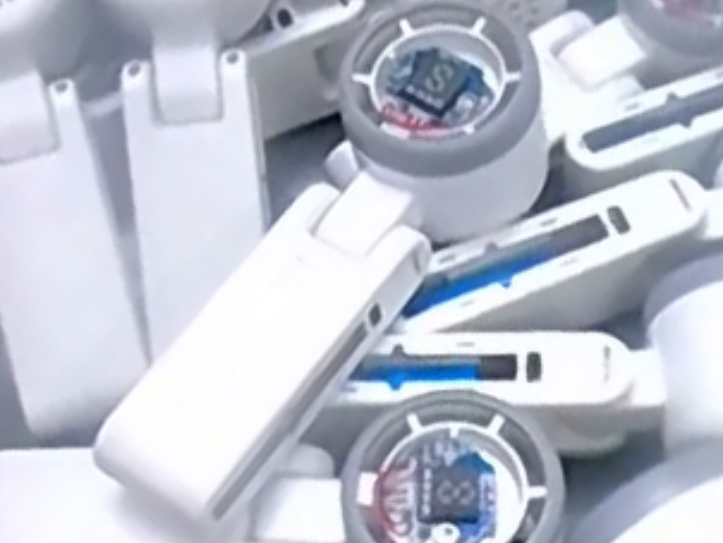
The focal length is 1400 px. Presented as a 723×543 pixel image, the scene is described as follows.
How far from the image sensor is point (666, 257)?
1.352 ft

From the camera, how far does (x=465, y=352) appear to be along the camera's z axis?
39.8 cm

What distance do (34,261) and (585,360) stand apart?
0.552 ft

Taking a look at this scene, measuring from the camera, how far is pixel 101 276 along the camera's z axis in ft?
1.405

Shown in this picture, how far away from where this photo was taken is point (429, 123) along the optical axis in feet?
1.298

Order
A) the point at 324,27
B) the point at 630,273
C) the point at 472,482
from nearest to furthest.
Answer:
the point at 472,482 → the point at 630,273 → the point at 324,27

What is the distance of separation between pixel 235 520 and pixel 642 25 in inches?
8.14

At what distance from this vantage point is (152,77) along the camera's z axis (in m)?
0.427

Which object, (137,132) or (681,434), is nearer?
(681,434)

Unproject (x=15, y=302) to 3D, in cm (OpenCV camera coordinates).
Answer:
(-10.4, 0.9, 42.9)

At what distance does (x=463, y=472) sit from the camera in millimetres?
371

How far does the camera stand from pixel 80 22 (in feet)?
1.426

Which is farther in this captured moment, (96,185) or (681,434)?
(96,185)

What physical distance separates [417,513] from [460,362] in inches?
2.06

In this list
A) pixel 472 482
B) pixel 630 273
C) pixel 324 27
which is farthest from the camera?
pixel 324 27

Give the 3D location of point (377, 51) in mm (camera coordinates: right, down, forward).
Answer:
(5, -64, 409)

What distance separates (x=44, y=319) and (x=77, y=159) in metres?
0.049

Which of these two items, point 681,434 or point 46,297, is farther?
point 46,297

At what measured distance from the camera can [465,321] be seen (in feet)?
1.326

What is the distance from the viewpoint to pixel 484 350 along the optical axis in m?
0.398

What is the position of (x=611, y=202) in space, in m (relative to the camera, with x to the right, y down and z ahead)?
(0.075, -0.021, 0.419)

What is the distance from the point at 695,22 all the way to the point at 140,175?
0.600 feet

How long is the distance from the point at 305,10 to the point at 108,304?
118 mm
